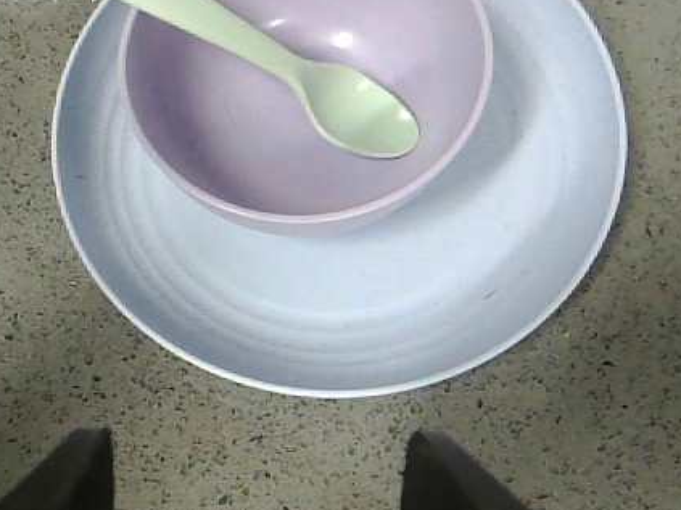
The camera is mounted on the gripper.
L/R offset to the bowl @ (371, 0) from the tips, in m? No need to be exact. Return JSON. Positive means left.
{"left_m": -0.05}

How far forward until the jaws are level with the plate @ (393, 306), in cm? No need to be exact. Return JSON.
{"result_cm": 19}

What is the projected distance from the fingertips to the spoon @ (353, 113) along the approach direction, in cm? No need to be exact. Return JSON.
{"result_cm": 22}

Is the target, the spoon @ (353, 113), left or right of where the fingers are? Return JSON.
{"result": "right"}

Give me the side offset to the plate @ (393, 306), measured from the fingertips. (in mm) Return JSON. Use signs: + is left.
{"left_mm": -54}

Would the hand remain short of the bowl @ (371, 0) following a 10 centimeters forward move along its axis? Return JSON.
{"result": true}

